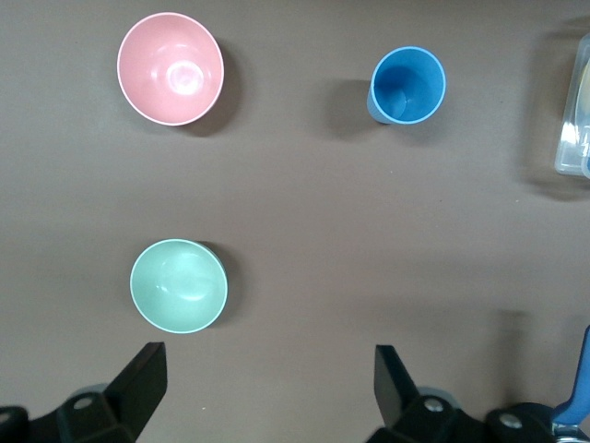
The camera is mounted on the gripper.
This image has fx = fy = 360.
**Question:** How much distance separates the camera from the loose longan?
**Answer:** There isn't a loose longan in this view.

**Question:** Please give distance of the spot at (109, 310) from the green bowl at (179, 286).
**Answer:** 4.9 inches

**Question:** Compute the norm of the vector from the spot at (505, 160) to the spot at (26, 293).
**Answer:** 29.5 inches

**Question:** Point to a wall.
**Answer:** I'd need a view that shows the wall, and this one doesn't.

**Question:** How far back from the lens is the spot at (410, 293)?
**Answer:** 21.2 inches

